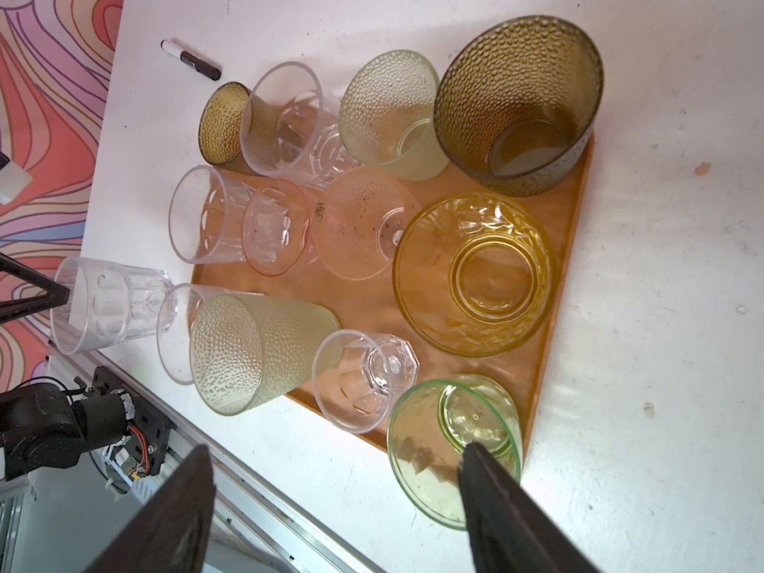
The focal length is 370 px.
How far must the end effector move forward until its tips are level with the tray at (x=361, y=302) in centimetres? Digits only. Answer: 21.4
Does the tray lie left or right of the jaws? Answer: right
